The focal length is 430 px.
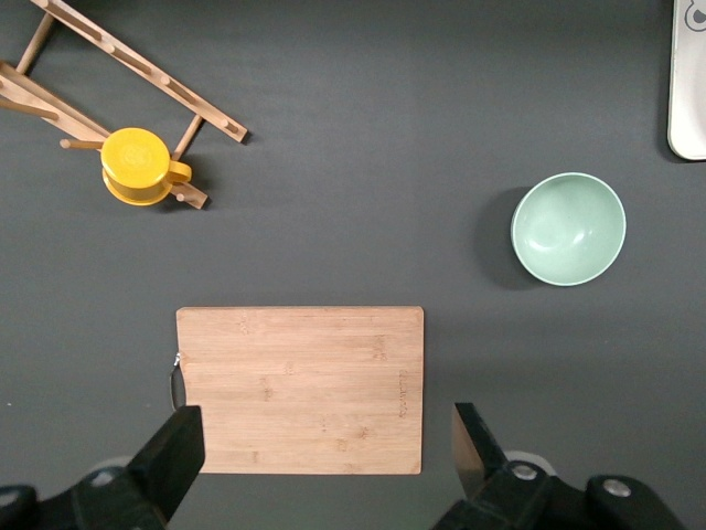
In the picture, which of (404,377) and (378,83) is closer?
(378,83)

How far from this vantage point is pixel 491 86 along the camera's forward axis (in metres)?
0.53

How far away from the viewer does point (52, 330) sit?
58.8 centimetres

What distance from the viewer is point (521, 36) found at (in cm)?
52.5

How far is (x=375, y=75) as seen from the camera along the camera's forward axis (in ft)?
1.75

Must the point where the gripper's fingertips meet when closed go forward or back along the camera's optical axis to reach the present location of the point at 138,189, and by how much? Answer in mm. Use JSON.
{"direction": "forward", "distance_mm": 293}

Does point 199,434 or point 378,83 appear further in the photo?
point 378,83

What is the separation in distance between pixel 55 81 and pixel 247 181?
0.27 metres

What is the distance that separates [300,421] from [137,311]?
0.884ft

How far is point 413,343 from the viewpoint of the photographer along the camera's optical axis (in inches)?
22.39

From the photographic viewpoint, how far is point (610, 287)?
1.860 feet

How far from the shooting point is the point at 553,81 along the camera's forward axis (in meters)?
0.53

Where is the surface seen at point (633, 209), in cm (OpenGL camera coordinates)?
(36.1, 7.9, -55.2)

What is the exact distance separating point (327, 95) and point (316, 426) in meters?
0.44

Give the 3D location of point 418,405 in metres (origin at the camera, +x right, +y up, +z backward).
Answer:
(0.085, -0.185, -0.582)

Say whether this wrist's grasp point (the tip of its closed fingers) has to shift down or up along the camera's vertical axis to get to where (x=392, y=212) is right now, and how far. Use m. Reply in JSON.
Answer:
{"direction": "up", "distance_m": 0.137}

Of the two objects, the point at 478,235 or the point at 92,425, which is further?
the point at 92,425

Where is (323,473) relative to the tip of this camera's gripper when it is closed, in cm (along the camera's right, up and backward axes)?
(-3.6, -22.4, -43.5)

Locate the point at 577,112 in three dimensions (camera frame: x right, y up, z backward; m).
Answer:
(0.280, 0.199, -0.537)

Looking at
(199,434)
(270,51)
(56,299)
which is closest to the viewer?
(199,434)

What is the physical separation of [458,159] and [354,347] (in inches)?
11.00

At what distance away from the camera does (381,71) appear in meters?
0.53

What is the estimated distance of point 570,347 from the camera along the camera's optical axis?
1.900ft

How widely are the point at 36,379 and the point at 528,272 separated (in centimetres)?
69.8

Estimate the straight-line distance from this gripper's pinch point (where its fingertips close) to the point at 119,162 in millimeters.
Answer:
407

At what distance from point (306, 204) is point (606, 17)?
17.20 inches

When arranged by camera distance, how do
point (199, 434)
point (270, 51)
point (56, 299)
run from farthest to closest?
point (56, 299) → point (270, 51) → point (199, 434)
